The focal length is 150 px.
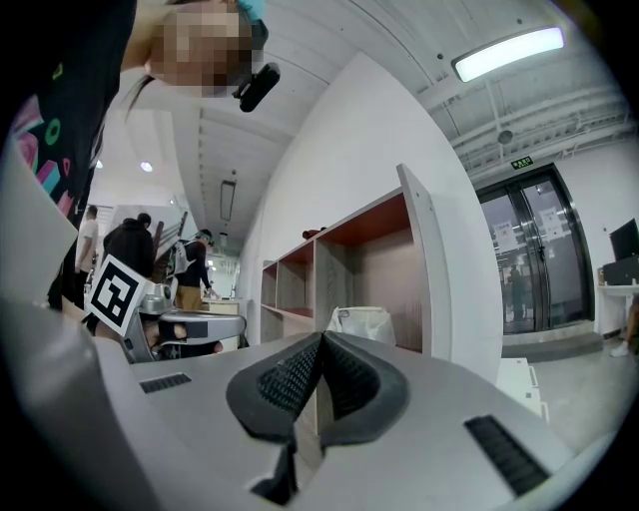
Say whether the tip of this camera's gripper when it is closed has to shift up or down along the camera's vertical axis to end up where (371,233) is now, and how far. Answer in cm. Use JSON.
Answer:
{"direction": "up", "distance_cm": 11.3}

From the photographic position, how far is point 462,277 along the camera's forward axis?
0.215m

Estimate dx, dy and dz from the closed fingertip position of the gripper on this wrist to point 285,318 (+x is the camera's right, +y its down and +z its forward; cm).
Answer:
(-22.3, 32.3, 76.1)

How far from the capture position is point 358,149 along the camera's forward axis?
20.43 inches

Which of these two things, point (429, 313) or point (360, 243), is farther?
point (360, 243)

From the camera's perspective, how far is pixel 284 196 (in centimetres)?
128.1

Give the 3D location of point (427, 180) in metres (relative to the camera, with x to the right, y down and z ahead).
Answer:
(0.246, -0.181, 0.291)

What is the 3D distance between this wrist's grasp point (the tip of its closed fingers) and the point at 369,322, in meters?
0.210

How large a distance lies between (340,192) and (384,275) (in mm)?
387

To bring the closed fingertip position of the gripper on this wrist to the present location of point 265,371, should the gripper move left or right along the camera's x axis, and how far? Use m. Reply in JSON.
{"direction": "left", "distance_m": 0.018}

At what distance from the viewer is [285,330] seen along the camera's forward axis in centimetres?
85.1

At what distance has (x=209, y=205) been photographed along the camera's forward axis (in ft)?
8.680

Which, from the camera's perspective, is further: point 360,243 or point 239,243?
point 239,243

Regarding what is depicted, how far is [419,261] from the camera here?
0.172 m

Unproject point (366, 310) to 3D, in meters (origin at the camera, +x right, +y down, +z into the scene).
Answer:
(0.090, 0.110, 0.293)

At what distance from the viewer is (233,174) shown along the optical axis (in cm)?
203.7

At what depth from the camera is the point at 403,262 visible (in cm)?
32.3

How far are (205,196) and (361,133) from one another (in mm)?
3180

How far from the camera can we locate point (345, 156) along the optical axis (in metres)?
0.585

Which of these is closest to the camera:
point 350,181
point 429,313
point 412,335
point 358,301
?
point 429,313

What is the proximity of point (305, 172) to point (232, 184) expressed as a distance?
1.558 m

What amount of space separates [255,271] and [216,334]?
1.874 m

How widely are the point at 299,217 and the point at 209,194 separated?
2.679 metres

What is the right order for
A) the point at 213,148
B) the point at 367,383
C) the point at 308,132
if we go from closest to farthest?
the point at 367,383
the point at 308,132
the point at 213,148

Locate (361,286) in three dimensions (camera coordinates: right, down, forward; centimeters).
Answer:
(11.1, 8.5, 41.6)

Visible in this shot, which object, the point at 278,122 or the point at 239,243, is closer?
the point at 278,122

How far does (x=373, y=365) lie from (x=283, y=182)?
5.493 ft
